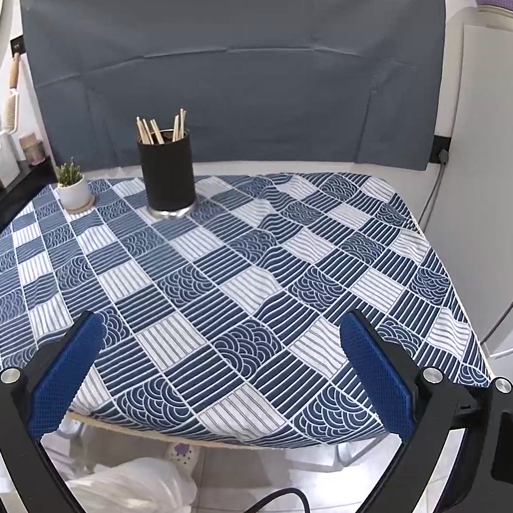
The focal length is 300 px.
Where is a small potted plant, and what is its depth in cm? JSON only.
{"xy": [75, 195], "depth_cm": 63.7}
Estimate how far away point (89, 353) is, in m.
0.099
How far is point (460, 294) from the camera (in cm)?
61.8
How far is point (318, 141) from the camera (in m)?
0.731
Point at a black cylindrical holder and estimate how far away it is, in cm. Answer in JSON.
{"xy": [166, 165], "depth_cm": 55.1}
